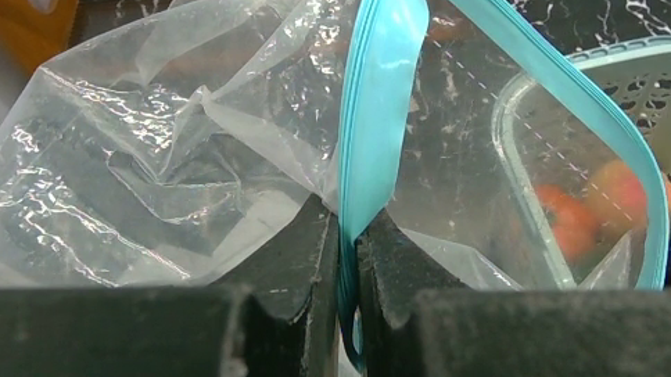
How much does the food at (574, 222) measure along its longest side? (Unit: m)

0.03 m.

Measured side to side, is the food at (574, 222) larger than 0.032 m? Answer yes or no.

No.

